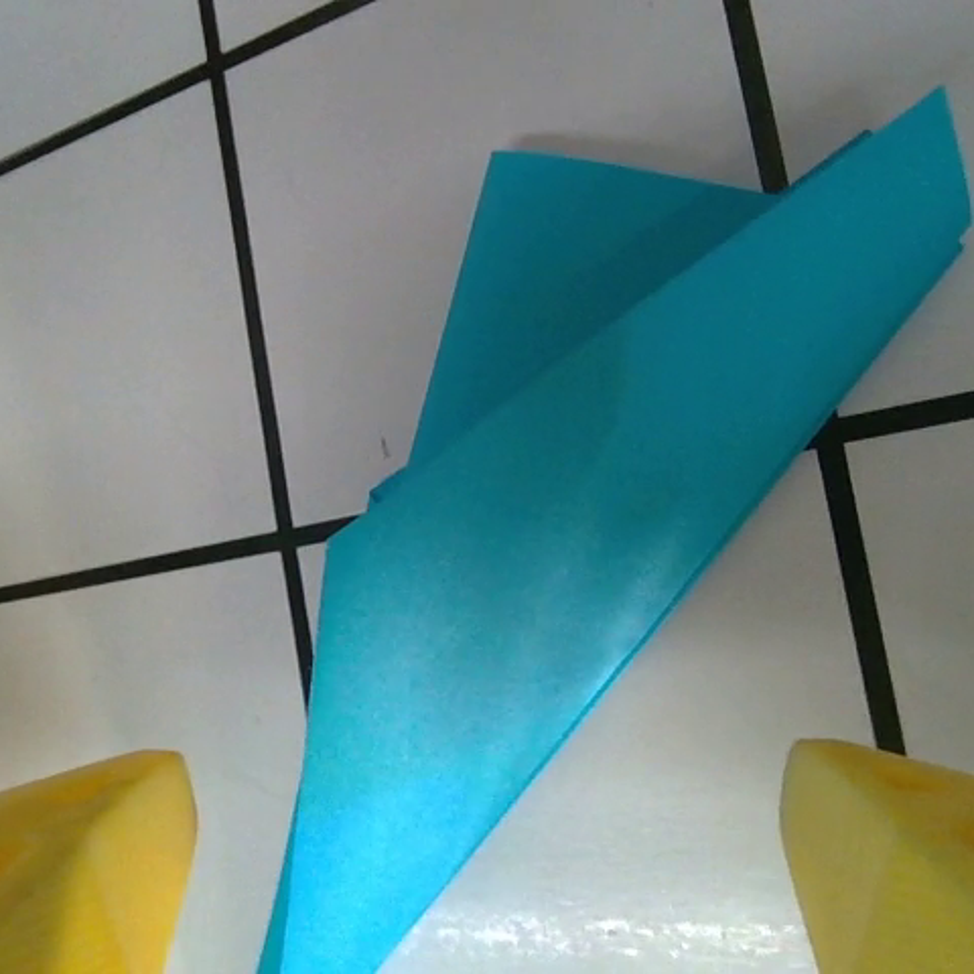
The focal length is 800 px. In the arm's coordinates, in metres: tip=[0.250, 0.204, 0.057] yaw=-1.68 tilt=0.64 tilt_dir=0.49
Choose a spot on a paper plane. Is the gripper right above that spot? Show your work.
Paper plane: pixel (589, 609)
Going straight down, the gripper lands at: (566, 726)
Gap right in the image ≈ 0.005 m
Gap up in the image ≈ 0.018 m
Image right, in the arm's axes = (cos(yaw), sin(yaw)) = (cos(-1.68), sin(-1.68)) = (-0.109, -0.994)
Image up, in the arm's axes = (-sin(yaw), cos(yaw)) = (0.994, -0.109)
Move = gap right × image right + gap up × image up = 0.005 × (-0.109, -0.994) + 0.018 × (0.994, -0.109) = (0.017, -0.007) m
Target = tip + move = (0.250, 0.204) + (0.017, -0.007) = (0.267, 0.197) m
Length of the move = √(0.017² + (-0.007)²) = 0.018 m
Lined up (within 0.02 m)? 0.018 < 0.02, so yes
